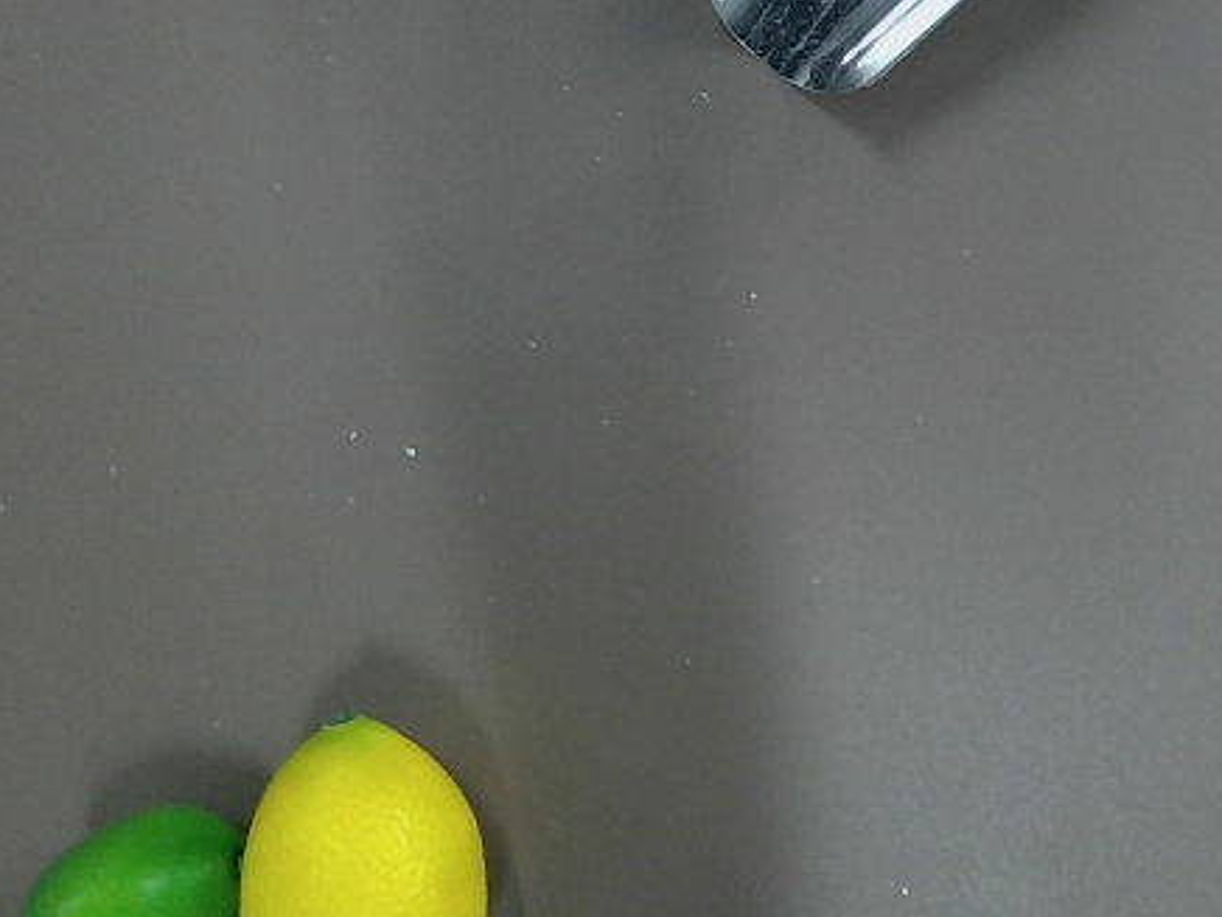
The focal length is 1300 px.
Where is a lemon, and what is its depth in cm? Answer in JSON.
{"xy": [362, 867], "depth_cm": 34.8}
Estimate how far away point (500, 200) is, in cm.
40.7
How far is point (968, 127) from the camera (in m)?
0.391
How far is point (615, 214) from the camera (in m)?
0.403
